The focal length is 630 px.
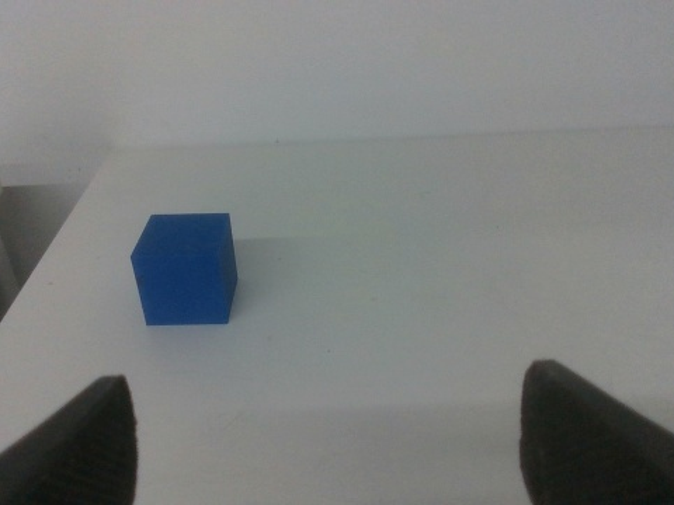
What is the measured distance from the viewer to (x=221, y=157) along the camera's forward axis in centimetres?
61.5

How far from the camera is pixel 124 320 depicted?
39.5 centimetres

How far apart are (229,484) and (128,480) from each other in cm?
18.9

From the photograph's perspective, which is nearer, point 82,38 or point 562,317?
point 562,317

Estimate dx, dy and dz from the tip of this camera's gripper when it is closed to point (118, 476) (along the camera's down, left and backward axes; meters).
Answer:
(0.007, 0.037, 0.011)

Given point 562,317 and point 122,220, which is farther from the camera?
point 122,220

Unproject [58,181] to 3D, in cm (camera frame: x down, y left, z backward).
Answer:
(-7.3, 28.5, -64.2)

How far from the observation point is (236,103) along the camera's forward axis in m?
0.607

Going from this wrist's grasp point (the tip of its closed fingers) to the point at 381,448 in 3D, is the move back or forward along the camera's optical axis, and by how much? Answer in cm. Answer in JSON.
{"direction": "forward", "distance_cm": 18.6}

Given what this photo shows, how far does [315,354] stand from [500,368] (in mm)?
103

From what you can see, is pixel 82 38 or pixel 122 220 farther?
pixel 82 38

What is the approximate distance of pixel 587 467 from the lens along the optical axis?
9.6cm

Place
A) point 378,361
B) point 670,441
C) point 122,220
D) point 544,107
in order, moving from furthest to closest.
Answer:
point 544,107 > point 122,220 > point 378,361 > point 670,441

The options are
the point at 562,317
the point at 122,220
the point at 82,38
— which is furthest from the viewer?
the point at 82,38

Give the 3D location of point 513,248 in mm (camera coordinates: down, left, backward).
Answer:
(-2, -124, -455)

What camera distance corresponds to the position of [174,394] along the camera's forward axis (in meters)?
0.340

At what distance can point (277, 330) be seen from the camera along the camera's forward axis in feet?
1.263

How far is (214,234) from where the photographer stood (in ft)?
1.234

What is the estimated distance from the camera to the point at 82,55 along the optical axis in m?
0.578

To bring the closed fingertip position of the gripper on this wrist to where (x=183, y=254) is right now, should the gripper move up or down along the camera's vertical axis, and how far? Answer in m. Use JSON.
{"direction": "up", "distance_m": 0.030}

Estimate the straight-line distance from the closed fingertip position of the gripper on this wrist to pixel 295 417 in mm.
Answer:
213

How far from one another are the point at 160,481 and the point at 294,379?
88 mm

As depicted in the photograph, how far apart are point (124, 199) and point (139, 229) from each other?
63 mm

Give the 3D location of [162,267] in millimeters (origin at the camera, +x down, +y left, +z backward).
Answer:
(9, 101, -363)

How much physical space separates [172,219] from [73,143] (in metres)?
0.291

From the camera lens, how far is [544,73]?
0.604 meters

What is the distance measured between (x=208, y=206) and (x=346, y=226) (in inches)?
4.75
